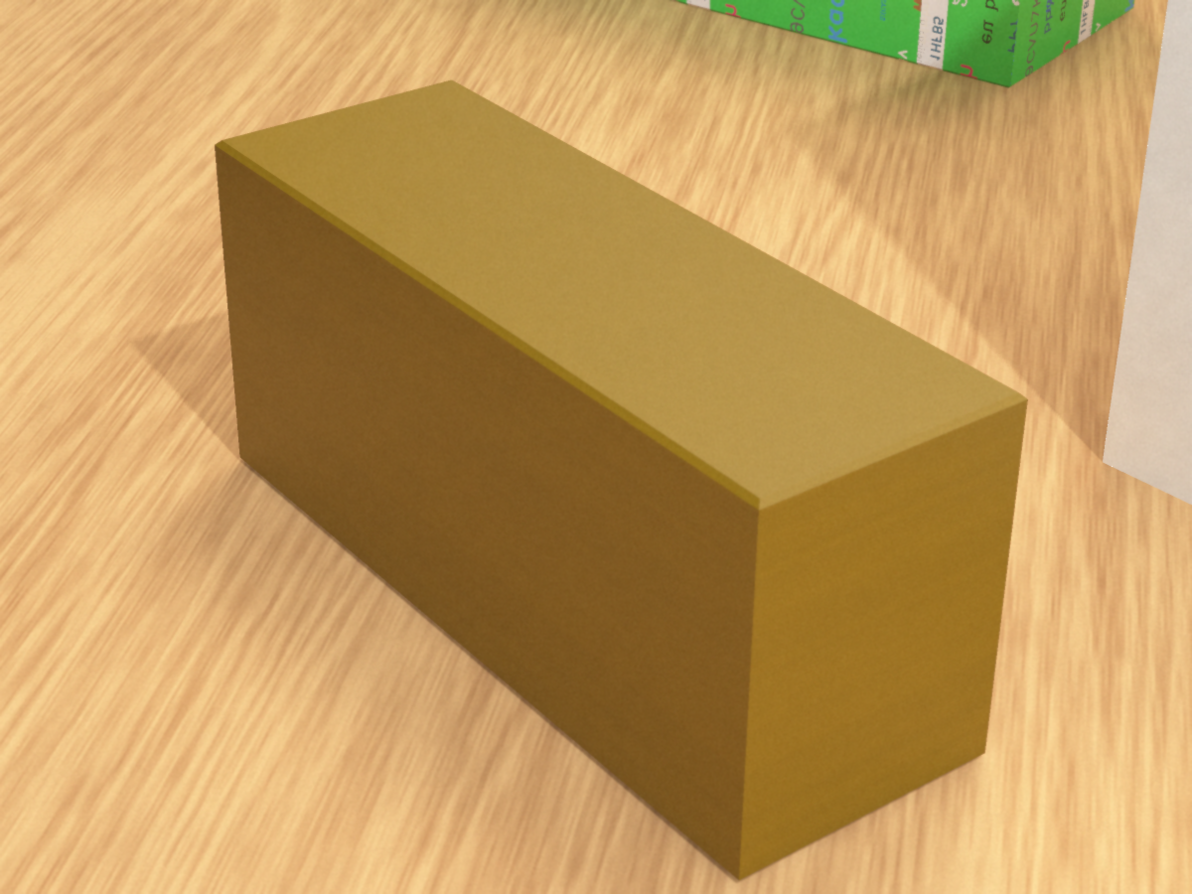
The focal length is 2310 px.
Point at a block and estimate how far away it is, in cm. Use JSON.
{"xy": [625, 461], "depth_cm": 30.3}
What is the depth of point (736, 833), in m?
0.309
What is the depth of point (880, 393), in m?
0.305
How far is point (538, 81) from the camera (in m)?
0.559
